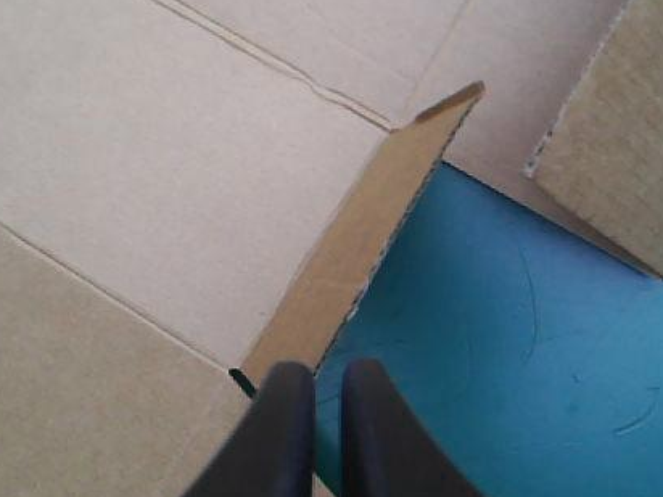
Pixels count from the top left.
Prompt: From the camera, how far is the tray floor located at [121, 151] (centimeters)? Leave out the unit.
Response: 29.1

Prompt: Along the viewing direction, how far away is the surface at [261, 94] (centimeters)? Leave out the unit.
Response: 28.5

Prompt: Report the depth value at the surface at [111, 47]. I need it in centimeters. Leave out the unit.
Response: 29.1

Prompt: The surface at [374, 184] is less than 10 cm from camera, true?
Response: no

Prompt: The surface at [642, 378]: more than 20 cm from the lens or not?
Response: yes

